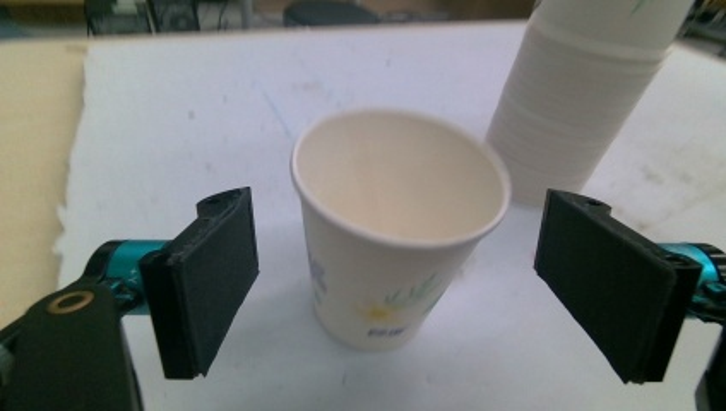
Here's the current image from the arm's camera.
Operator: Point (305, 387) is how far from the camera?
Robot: 6 in
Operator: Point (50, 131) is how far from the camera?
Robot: 10 in
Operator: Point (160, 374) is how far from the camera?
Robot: 5 in
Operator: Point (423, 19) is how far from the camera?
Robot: 103 in
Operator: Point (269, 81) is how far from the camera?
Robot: 13 in
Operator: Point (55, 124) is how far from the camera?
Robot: 10 in
